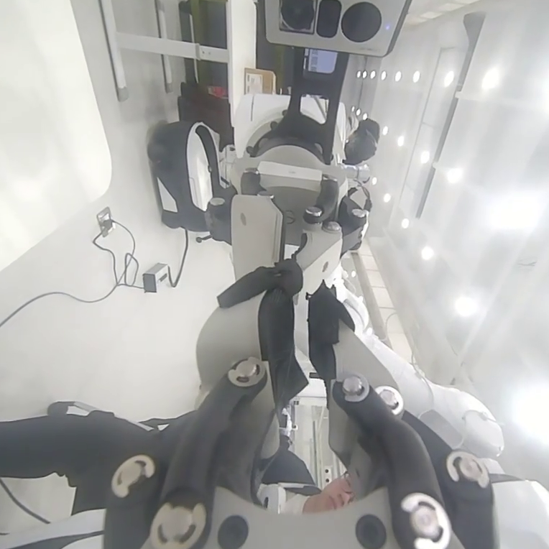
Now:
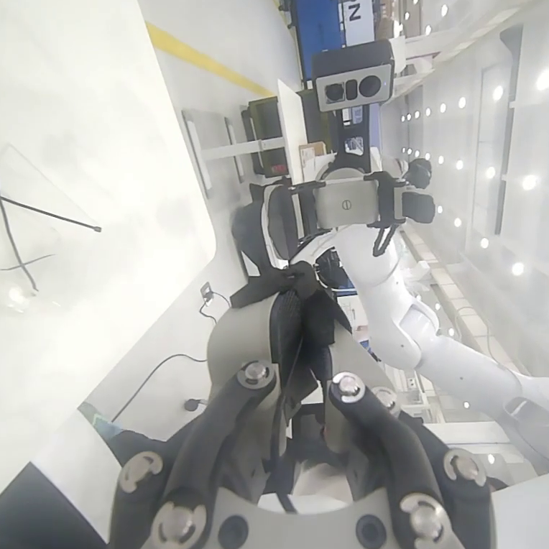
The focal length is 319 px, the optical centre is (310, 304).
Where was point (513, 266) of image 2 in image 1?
[423, 249]
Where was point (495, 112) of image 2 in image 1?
[442, 97]
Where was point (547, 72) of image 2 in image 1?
[493, 72]
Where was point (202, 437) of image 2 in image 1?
on the gripper
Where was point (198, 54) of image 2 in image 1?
out of view
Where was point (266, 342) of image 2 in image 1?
moved
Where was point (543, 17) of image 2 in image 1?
[503, 13]
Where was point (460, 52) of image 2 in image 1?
[425, 20]
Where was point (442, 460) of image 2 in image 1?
on the gripper
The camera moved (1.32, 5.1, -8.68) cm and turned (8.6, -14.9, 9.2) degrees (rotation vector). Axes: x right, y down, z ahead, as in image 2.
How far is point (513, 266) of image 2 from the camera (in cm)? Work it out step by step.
In image 1: (423, 249)
Lens distortion: small
Corrected for the turn = (423, 249) rotated by (-8.6, 14.9, -9.2) degrees = (516, 267)
Disparity in x = 516 - 513 = 3 px, too small to triangulate
Estimated depth: about 509.9 cm
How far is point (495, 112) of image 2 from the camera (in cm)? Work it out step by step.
In image 1: (442, 97)
Lens distortion: small
Corrected for the turn = (442, 97) rotated by (-8.6, 14.9, -9.2) degrees = (499, 112)
Disparity in x = 499 - 495 = 4 px, too small to triangulate
Estimated depth: about 514.4 cm
